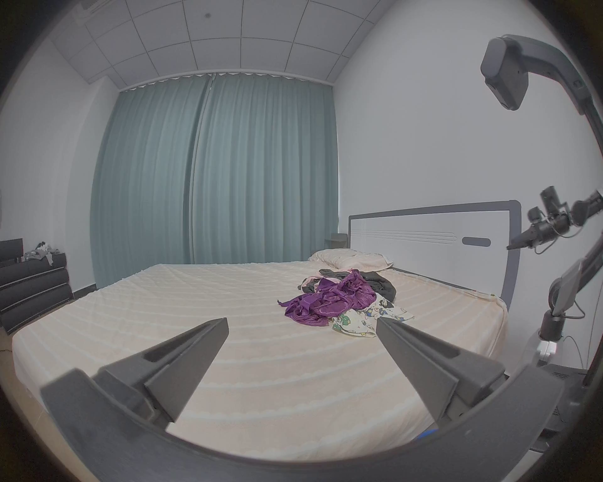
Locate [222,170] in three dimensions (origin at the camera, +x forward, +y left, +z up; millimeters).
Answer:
(1620, 861, 776)

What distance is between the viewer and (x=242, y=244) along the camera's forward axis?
1.737m

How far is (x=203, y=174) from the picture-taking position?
1566mm

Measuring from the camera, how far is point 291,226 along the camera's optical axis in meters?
1.881

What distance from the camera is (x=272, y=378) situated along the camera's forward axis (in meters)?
0.289

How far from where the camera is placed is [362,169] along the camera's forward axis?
151.3 centimetres

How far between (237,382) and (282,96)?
8.780 ft

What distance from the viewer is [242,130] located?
1637mm

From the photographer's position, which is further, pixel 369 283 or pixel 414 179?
pixel 414 179

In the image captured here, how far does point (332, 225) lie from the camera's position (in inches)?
81.90

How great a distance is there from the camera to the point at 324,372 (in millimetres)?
310

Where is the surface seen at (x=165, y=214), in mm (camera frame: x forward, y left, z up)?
(1470, 1481, 287)

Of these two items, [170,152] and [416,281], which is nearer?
[416,281]

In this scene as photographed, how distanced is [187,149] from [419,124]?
2.216m

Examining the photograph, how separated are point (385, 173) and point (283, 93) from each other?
178.0 cm

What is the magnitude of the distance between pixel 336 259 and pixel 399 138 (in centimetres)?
107.9

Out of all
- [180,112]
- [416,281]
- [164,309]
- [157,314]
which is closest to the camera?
[157,314]

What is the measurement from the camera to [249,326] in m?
0.490

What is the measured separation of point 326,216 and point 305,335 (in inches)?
68.00

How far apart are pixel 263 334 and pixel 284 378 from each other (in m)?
0.180

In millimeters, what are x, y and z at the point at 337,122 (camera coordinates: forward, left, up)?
(1899, -512, 1617)

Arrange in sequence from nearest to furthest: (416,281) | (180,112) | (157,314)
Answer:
(157,314), (416,281), (180,112)

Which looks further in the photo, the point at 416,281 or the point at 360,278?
the point at 416,281
